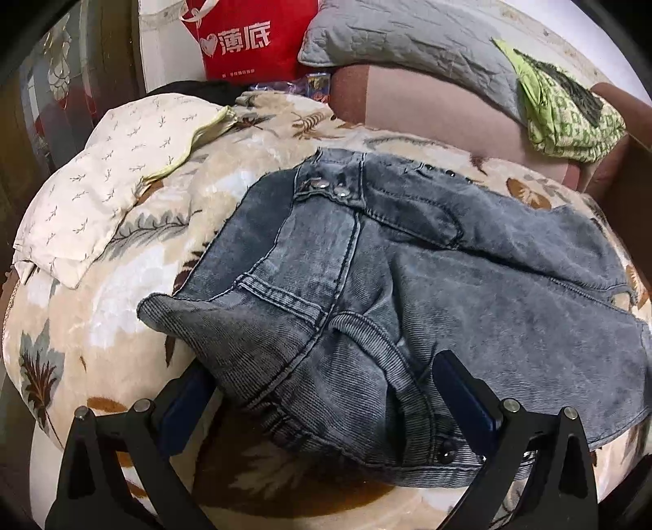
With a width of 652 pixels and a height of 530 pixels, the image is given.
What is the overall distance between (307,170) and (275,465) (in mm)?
239

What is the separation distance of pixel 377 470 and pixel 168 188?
13.83 inches

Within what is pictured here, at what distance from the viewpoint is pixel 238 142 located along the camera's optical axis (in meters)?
0.252

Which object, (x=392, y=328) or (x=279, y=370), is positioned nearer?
(x=279, y=370)

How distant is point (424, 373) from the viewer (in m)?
0.114

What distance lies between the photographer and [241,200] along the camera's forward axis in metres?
0.214

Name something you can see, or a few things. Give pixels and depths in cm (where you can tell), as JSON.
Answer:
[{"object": "red bag", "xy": [253, 36]}, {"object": "grey pillow", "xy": [407, 44]}, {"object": "pinkish bolster", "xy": [428, 106], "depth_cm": 45.2}, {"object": "jeans", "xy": [407, 285], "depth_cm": 14.6}, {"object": "green patterned cloth", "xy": [571, 118]}, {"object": "cream pillow", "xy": [109, 179]}]

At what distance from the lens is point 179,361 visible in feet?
0.421

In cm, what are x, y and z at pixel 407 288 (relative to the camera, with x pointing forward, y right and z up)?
(14.5, 5.0, -0.5)

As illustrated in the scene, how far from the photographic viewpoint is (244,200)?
21.3 cm

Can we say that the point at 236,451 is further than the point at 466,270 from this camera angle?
No

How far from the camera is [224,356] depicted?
10.0cm

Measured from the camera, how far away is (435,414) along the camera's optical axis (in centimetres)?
9.6

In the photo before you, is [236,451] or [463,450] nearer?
[463,450]

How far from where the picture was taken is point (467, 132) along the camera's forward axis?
1.516 ft

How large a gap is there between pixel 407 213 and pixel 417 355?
12.8 centimetres

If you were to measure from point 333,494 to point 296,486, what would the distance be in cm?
2.0

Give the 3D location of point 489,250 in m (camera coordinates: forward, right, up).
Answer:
(0.196, 0.154, 0.027)
